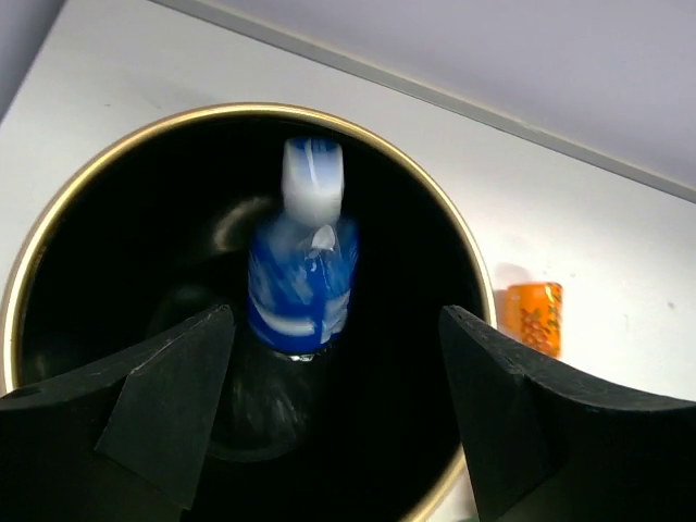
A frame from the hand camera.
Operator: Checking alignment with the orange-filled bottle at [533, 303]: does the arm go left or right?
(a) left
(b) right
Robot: (b) right
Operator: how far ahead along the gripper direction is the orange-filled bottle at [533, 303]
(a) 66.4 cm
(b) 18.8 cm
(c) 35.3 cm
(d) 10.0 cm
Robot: (b) 18.8 cm
